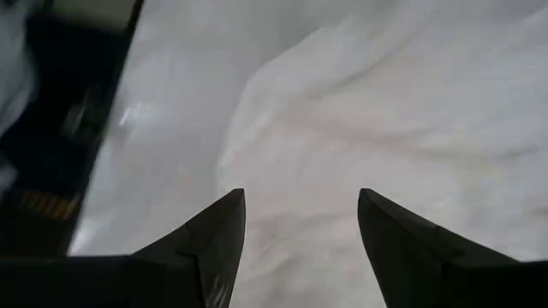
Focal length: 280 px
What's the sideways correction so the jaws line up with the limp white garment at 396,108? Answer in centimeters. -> Right 14.7 centimeters
